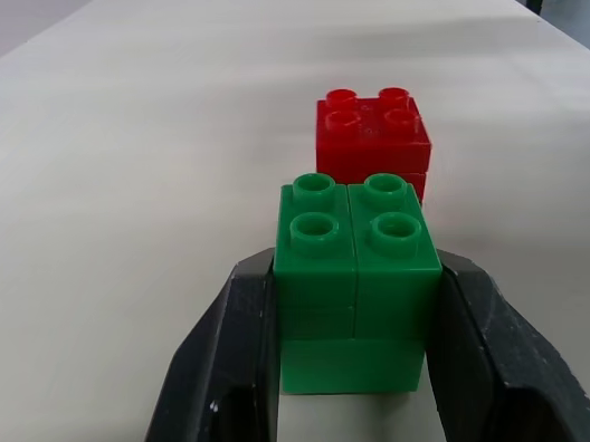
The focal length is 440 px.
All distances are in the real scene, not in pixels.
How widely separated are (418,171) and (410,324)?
2.29 inches

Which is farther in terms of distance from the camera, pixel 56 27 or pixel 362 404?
pixel 56 27

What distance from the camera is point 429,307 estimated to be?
8.3 cm

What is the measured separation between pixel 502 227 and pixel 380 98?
57 millimetres

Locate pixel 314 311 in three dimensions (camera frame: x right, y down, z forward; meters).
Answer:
(0.004, 0.018, 0.084)

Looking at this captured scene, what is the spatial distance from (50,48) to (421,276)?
35.6cm

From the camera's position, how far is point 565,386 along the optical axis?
0.060 m

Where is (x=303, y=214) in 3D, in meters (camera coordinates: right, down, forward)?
(0.002, -0.001, 0.087)

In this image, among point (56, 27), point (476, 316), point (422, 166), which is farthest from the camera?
point (56, 27)

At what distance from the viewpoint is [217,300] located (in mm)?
75

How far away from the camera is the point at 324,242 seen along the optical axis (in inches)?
3.17

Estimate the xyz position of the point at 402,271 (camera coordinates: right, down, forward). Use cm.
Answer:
(1.9, 0.9, 7.8)

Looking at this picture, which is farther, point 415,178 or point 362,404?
point 415,178

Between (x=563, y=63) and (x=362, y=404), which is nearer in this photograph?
(x=362, y=404)

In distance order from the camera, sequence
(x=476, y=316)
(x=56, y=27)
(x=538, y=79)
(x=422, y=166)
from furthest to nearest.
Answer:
(x=56, y=27)
(x=538, y=79)
(x=422, y=166)
(x=476, y=316)

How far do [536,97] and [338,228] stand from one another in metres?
0.192

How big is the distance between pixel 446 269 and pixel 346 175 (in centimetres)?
5.8

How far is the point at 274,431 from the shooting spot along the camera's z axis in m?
0.082

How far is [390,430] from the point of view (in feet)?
0.274

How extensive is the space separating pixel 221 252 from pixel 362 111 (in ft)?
0.204

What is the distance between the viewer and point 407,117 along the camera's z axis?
13.2 cm

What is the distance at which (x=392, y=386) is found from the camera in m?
0.097

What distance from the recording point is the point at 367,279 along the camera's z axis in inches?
3.11
